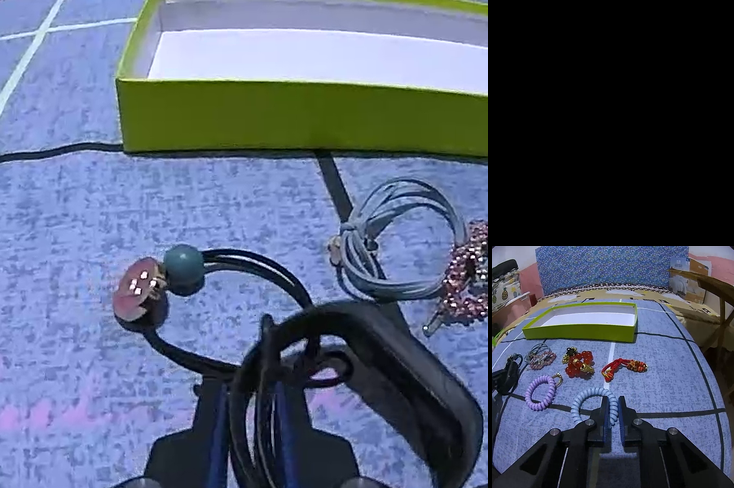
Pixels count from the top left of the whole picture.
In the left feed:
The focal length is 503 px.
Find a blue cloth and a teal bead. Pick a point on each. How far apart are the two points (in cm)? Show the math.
Blue cloth: pixel (28, 275), depth: about 15.8 cm
Teal bead: pixel (183, 268), depth: about 15.2 cm
Difference across the image: about 5.4 cm
Depth difference = 15.8 - 15.2 = 0.6 cm
Distance = sqrt(difference across the image^2 + depth difference^2) = sqrt(5.4^2 + 0.6^2) = 5.4 cm
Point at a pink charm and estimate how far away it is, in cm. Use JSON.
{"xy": [140, 292], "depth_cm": 14.4}
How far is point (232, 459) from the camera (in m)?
0.115
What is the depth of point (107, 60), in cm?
27.0
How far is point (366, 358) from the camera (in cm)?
12.7
